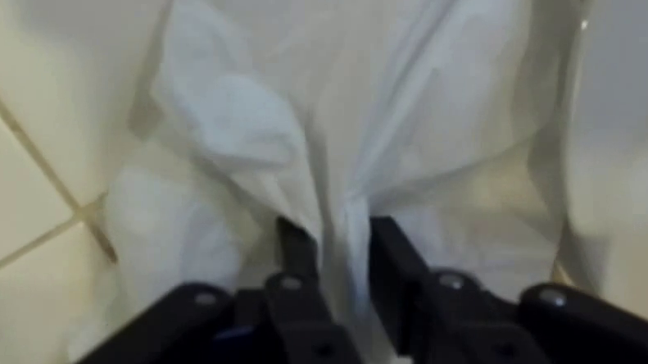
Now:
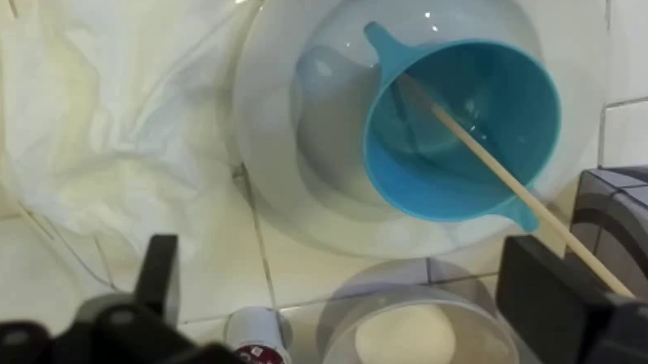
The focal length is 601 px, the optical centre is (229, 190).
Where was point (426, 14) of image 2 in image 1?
out of view
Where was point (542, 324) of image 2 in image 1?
on the gripper
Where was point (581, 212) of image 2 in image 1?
out of view
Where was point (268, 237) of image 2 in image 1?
out of view
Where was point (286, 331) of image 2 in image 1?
out of view
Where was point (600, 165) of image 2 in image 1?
out of view
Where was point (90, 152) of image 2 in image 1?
out of view
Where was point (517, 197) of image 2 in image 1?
out of view
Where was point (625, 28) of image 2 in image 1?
out of view
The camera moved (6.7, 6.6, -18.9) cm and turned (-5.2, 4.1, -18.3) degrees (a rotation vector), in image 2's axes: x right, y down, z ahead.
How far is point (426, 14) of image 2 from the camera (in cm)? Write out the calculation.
Match in image 1: out of view, so can't triangulate
Estimated depth: about 33.3 cm
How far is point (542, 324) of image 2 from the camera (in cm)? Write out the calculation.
Match in image 1: it moves with the camera, so can't triangulate
Estimated depth: about 13.9 cm
